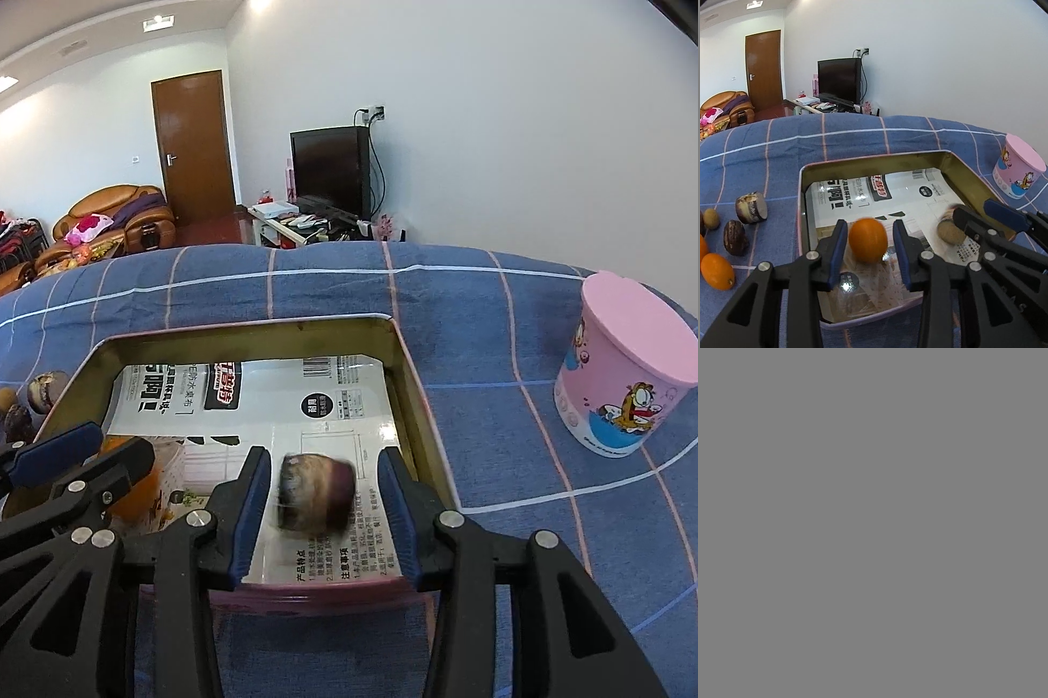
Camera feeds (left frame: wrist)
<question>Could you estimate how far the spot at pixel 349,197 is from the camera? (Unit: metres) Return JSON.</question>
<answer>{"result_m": 1.448}</answer>
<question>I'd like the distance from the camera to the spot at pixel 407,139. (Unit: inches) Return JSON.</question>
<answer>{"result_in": 46.2}</answer>
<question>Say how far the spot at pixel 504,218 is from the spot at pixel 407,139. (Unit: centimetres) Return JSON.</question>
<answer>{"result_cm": 56.6}</answer>
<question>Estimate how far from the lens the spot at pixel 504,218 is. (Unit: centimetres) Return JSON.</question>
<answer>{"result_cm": 93.9}</answer>
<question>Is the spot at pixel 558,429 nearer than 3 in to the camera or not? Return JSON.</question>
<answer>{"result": false}</answer>
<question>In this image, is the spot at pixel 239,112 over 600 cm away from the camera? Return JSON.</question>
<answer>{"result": false}</answer>
